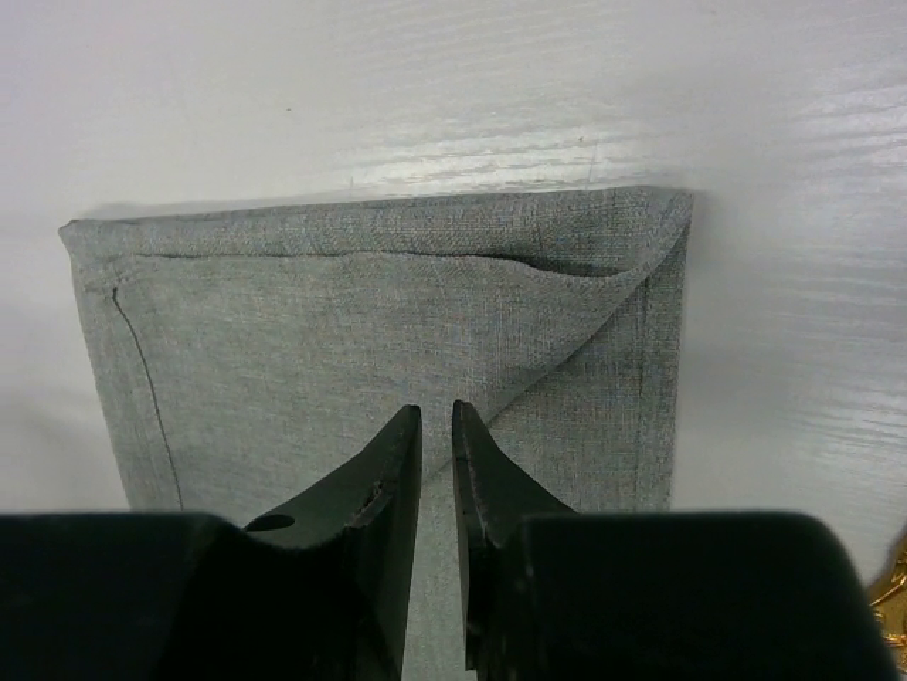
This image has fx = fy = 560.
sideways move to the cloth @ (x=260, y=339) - Left 7.2 cm.
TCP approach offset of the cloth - 6.3 cm.
